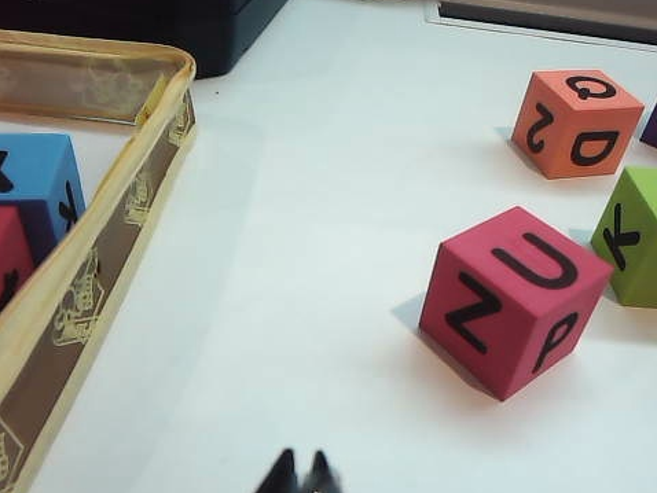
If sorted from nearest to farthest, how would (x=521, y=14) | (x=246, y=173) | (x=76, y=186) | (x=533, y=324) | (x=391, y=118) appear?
(x=533, y=324) < (x=76, y=186) < (x=246, y=173) < (x=391, y=118) < (x=521, y=14)

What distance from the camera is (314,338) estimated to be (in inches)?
10.65

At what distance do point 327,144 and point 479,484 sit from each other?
0.232m

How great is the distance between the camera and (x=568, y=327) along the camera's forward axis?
0.822 ft

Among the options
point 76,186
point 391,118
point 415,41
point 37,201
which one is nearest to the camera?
point 37,201

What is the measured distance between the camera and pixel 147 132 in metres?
0.300

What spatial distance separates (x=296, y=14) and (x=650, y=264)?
1.294 feet

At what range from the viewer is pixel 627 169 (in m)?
0.305

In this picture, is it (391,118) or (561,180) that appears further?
(391,118)

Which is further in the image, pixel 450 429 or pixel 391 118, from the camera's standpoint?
pixel 391 118

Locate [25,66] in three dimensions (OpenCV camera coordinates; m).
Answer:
(-0.175, -0.105, 0.370)

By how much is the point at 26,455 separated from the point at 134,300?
81 millimetres

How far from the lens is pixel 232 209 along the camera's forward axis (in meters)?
0.335

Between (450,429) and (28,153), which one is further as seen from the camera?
(28,153)

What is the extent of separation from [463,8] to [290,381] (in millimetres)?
493

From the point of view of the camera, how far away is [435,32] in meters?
0.563

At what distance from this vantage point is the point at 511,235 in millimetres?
256

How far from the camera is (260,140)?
15.33 inches

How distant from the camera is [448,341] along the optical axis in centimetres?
26.7

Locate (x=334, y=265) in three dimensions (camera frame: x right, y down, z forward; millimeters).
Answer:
(3, 9, 307)

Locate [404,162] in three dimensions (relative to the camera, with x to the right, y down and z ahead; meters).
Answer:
(0.048, -0.053, 0.386)

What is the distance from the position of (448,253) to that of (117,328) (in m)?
0.140

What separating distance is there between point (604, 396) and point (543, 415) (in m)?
0.031
